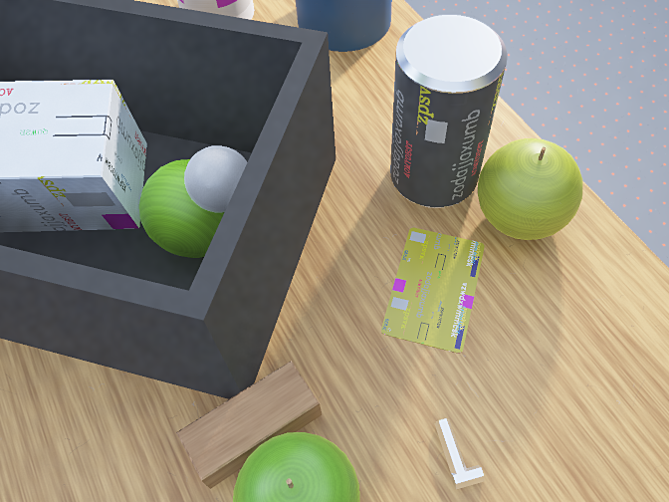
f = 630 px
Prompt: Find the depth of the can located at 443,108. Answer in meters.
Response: ~0.370 m

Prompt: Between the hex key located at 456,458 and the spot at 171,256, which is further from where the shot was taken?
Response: The spot at 171,256

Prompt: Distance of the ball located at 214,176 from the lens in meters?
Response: ~0.361 m

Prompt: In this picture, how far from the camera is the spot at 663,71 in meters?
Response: ~1.476 m

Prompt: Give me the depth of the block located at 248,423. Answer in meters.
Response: ~0.359 m

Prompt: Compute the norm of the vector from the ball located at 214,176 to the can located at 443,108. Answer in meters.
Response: ~0.139 m

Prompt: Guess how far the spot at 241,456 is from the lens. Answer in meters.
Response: ~0.354 m

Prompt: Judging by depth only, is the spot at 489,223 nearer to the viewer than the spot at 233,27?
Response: No

